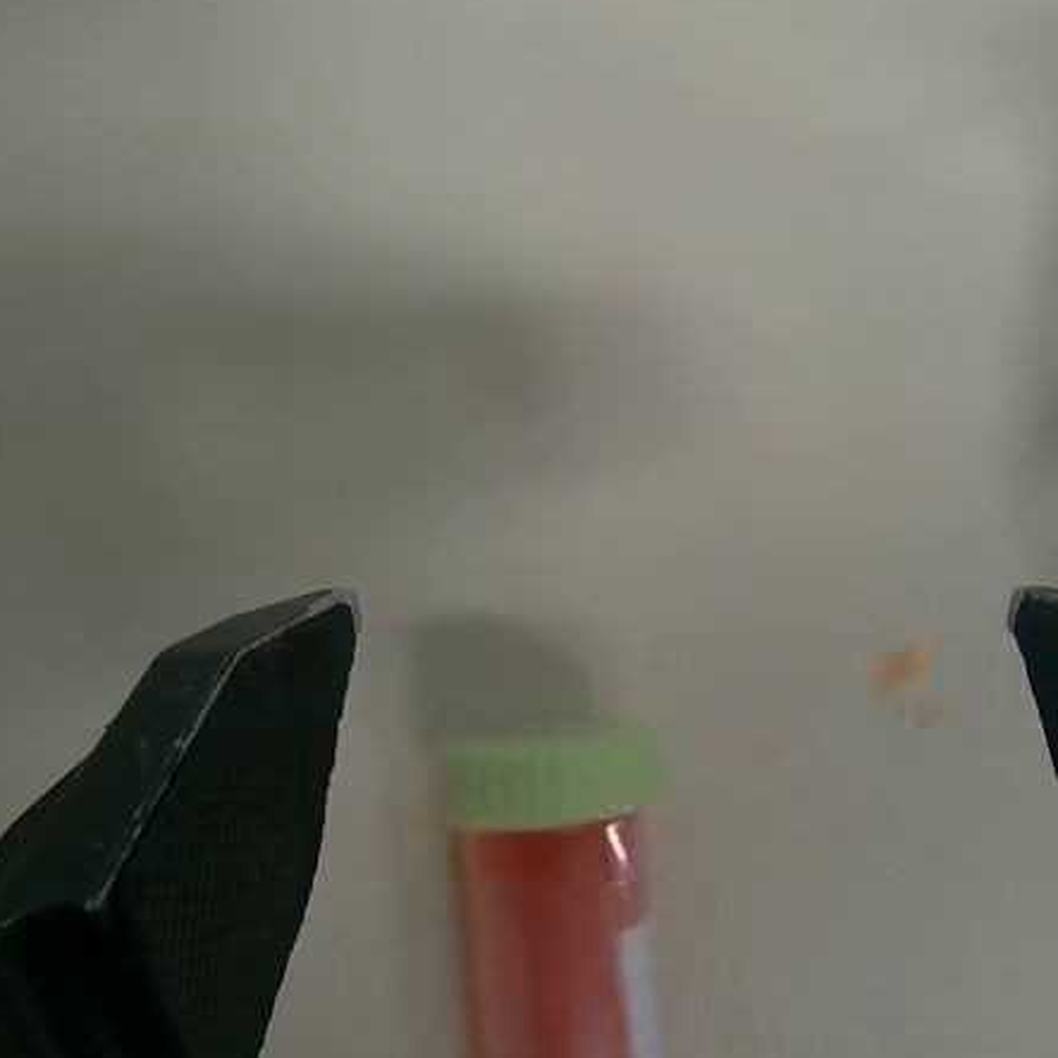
Quick check: the green cap wider than 1.1 in? Write 1 for yes and 0 for no.
0
What's the range from the camera to the green cap?
5.6 in.
